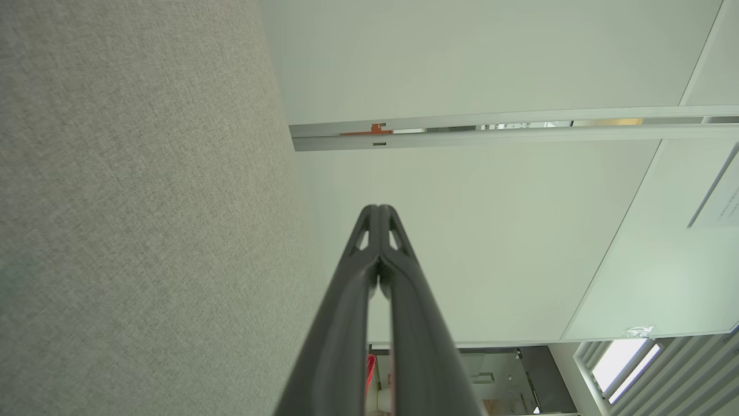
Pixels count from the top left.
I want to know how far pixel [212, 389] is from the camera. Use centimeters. Roughly 21.7 cm.
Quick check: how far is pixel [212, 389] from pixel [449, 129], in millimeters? Just about 687 mm.
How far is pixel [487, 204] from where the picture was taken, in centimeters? I'd estimate 82.3 cm.
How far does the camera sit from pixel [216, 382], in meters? I'd estimate 0.222 m.
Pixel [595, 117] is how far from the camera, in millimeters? 666 mm or so.
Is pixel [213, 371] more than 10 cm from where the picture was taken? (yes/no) yes
